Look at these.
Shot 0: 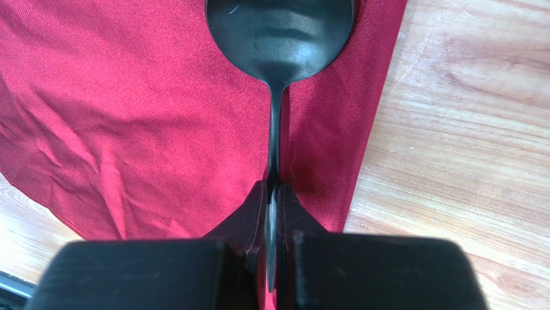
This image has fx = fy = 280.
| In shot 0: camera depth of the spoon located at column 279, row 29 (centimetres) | 10.2 |
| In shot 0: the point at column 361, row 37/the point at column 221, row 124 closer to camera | point at column 361, row 37 |
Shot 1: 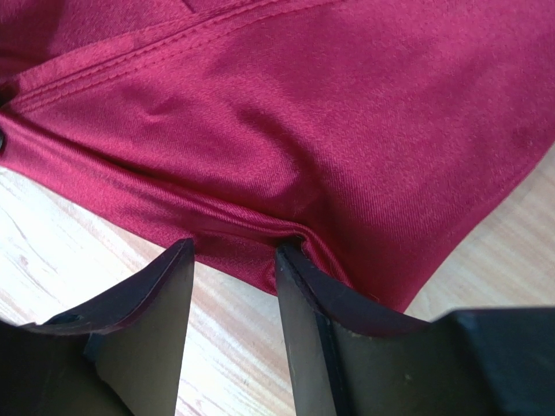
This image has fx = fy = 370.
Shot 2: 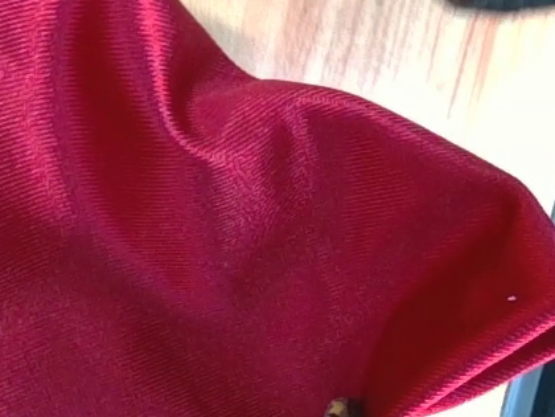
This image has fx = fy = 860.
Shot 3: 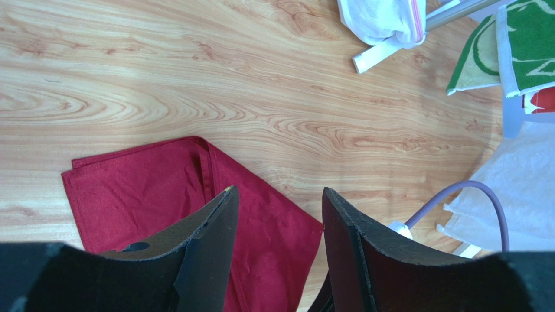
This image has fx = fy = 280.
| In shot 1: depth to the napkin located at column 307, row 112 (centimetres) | 13.6 |
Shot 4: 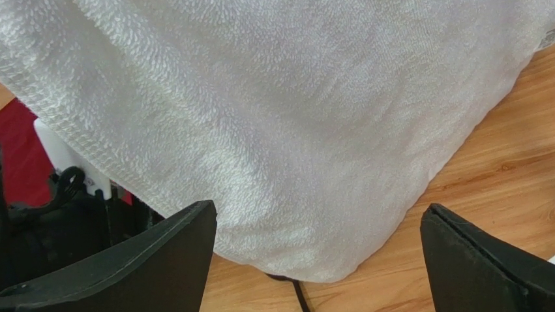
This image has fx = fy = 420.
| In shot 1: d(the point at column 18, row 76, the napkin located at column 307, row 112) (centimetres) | 12.5 |
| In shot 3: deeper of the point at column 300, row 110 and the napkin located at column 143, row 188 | point at column 300, row 110 |
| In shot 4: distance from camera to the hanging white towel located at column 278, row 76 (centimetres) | 18.2 |
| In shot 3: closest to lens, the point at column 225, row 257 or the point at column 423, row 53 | point at column 225, row 257 |
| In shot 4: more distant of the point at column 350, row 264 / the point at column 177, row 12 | point at column 350, row 264 |
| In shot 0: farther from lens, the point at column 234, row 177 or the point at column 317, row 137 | point at column 234, row 177 |
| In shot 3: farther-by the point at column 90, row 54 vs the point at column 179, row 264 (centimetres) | 24.7 |
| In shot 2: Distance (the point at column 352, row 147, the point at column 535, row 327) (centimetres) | 4.4 |
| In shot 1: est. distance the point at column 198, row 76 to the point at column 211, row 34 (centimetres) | 1.6 |
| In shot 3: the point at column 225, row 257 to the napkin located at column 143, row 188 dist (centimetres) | 26.0 |
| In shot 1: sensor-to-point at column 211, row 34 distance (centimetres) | 13.5 |
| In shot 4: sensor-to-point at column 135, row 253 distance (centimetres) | 9.9 |
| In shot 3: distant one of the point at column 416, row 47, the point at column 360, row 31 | point at column 416, row 47 |
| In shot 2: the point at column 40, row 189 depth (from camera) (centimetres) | 13.3 |
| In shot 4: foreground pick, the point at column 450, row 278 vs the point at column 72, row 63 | point at column 450, row 278 |
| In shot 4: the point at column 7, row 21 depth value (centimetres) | 11.4 |
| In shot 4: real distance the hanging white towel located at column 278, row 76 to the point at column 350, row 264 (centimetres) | 20.4 |
